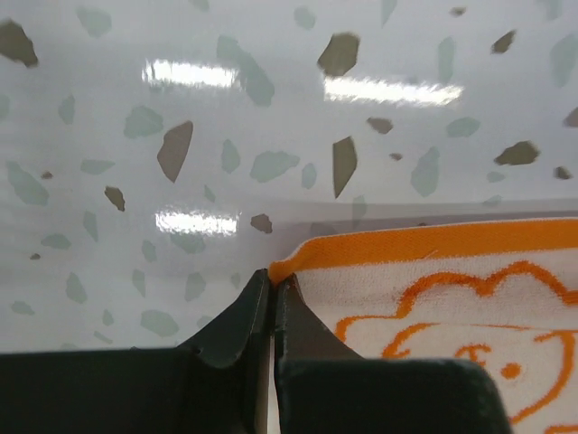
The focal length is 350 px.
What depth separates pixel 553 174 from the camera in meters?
0.159

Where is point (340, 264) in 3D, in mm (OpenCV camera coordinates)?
(21, 21, 164)

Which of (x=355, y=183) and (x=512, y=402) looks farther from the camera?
(x=512, y=402)

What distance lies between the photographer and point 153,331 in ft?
0.599

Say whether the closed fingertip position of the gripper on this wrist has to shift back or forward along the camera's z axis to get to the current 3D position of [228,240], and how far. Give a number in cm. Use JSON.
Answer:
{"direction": "forward", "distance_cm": 1.9}

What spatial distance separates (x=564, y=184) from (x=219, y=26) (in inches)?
6.58

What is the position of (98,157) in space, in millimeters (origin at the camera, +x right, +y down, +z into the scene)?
(-86, -27, 154)

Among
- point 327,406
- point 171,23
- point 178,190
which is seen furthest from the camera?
point 178,190

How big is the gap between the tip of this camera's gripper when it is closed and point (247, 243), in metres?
0.027

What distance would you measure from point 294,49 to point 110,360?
0.138 meters

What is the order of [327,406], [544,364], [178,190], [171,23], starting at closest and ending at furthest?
[327,406]
[171,23]
[178,190]
[544,364]

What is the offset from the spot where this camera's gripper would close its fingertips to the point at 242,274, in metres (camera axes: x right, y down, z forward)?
(-0.017, 0.002, 0.025)

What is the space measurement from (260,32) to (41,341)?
0.189m

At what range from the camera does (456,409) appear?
3.0 cm

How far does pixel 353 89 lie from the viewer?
0.147 meters

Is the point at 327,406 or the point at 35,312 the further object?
the point at 35,312

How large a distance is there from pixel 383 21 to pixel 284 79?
0.149 feet

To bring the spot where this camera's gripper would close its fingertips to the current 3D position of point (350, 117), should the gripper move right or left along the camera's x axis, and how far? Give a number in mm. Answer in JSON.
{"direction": "right", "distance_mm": 32}

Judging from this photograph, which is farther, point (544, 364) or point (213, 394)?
point (544, 364)

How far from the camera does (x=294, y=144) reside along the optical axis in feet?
0.504

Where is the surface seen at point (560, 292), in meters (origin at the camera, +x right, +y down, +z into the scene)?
(0.133, 0.036, 0.174)

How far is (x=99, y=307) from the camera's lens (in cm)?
17.8

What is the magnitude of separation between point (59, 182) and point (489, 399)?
18.0 centimetres

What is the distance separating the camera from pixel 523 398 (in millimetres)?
196

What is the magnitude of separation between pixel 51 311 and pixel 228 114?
13.6 cm

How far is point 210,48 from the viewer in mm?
141

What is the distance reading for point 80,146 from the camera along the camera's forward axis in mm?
152
